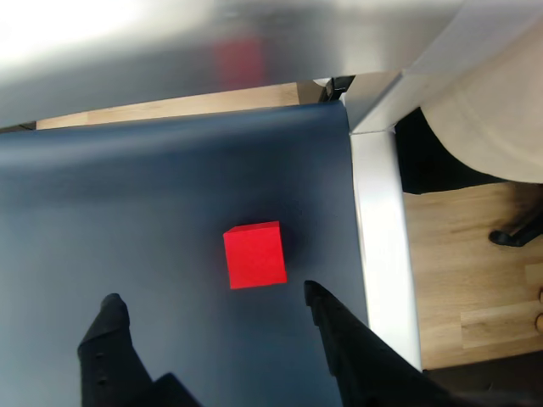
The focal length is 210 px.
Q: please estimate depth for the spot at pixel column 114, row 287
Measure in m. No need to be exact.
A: 0.16 metres
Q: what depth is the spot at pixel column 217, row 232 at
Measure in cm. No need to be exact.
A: 16 centimetres
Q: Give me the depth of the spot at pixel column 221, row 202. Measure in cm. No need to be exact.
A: 16 centimetres
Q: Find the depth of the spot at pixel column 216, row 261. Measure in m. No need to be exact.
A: 0.16 metres
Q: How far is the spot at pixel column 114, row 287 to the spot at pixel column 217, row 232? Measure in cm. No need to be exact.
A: 9 centimetres
